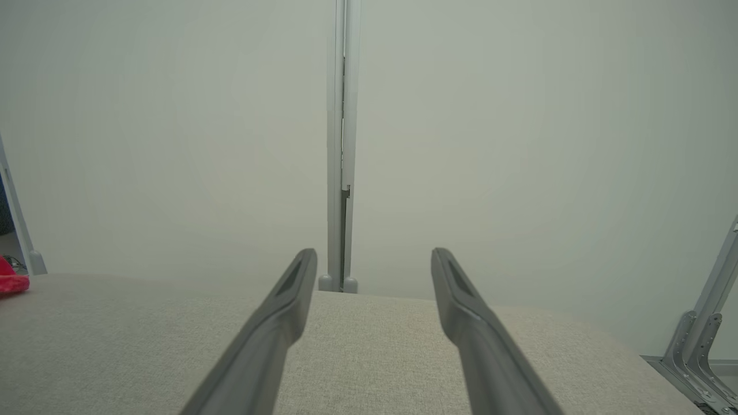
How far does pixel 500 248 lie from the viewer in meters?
0.732

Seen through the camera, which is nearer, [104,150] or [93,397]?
[93,397]

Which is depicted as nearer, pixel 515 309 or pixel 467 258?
pixel 515 309

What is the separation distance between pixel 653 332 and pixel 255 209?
3.715 feet

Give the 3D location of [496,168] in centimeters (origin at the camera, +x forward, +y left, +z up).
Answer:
(67.4, -29.9, 15.2)

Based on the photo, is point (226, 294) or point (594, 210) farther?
point (594, 210)

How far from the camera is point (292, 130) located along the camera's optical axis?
69.2cm

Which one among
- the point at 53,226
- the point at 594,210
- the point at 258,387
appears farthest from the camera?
the point at 53,226

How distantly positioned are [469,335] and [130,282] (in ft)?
1.960

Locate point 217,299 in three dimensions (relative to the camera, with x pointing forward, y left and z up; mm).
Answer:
(437, 235, -104)

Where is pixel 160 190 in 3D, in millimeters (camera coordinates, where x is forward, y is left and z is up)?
(760, 567, 113)

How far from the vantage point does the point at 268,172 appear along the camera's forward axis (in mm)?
725

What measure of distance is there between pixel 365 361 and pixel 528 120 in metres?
0.623

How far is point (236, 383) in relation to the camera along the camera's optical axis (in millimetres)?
58

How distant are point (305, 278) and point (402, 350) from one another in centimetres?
28.8

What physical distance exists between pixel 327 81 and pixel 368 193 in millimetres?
278

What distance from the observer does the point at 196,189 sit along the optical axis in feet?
2.466

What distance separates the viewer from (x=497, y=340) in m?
0.070

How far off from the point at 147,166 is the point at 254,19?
1.527ft

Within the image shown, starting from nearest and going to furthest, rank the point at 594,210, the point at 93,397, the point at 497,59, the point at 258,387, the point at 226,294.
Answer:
the point at 258,387 → the point at 93,397 → the point at 226,294 → the point at 497,59 → the point at 594,210

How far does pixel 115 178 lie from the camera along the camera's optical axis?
0.758 m

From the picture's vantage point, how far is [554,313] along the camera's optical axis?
46.4 centimetres

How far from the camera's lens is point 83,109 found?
0.705 m
